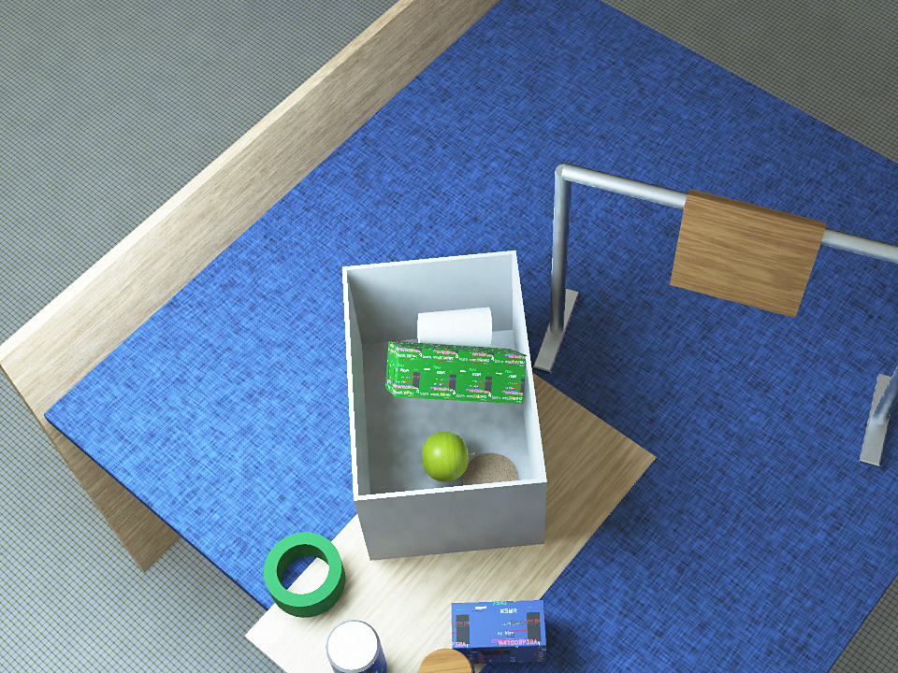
### camera to the cup near (456, 327) distance pls
around 1.91m

### Tell me if the can near (355, 649) is farther away than the point at (416, 446). Return a boolean.
false

### How far off is the box near (455, 372) from whoever took this picture?
around 1.82m

### What's the range from the camera to the point at (330, 660)?
around 1.74m

### Depth to the point at (427, 536), please.
around 1.86m

